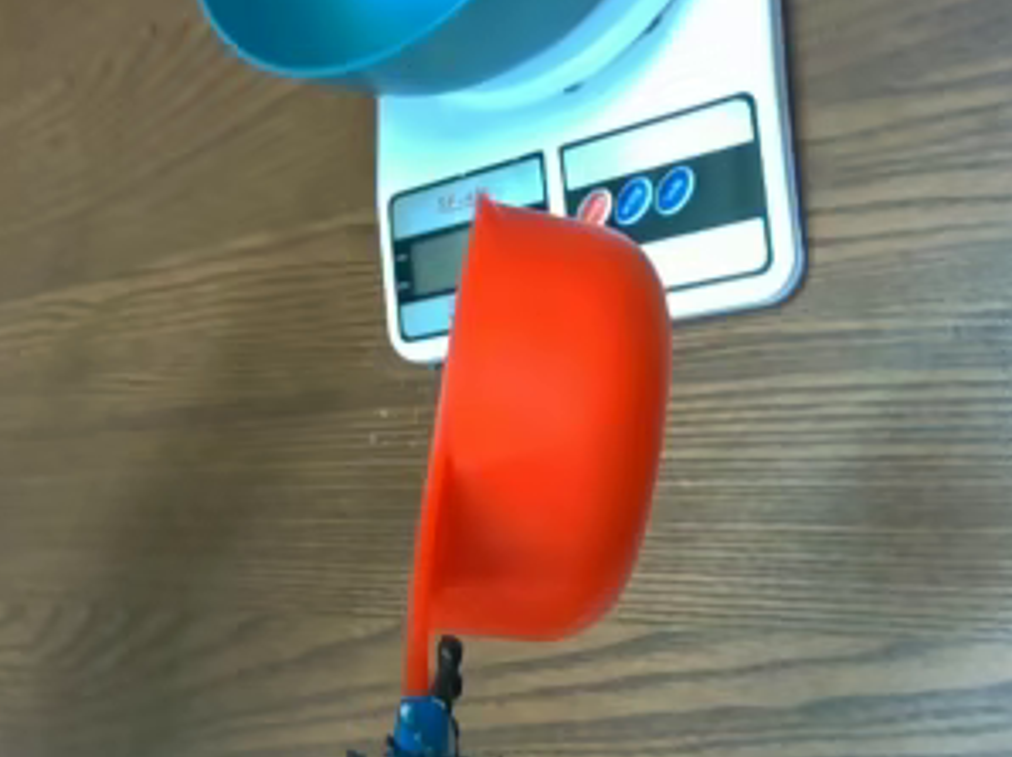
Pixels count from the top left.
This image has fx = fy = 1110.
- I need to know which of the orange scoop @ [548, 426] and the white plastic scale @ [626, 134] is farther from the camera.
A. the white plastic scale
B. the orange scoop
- A
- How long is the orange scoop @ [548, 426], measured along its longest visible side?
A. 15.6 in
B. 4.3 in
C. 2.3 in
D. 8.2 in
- C
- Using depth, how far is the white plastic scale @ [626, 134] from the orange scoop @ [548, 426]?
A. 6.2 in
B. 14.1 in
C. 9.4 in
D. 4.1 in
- C
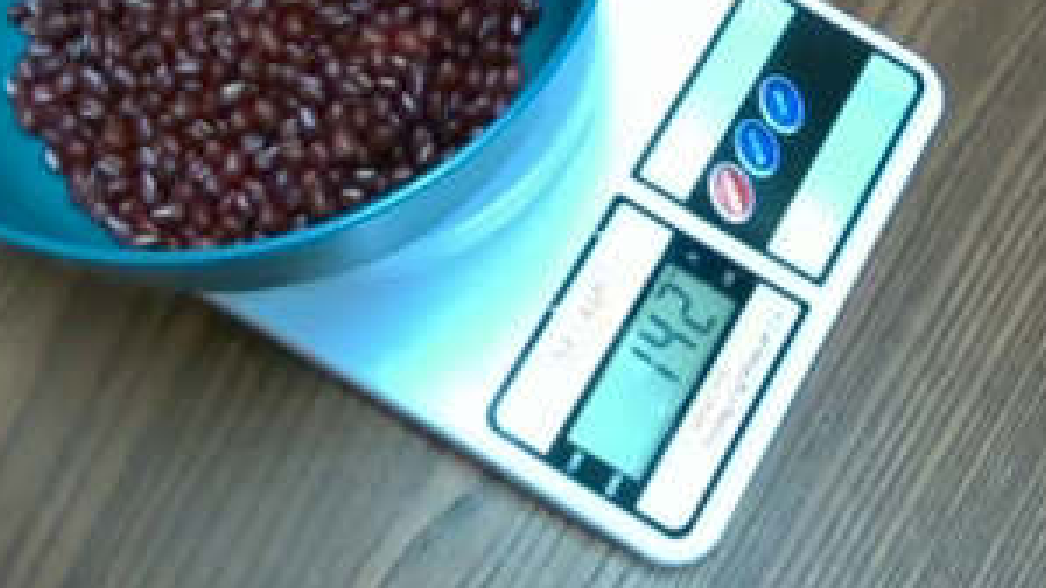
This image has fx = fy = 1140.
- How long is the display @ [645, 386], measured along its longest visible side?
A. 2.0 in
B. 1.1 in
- A
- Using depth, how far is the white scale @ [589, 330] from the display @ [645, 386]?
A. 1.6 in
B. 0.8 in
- B
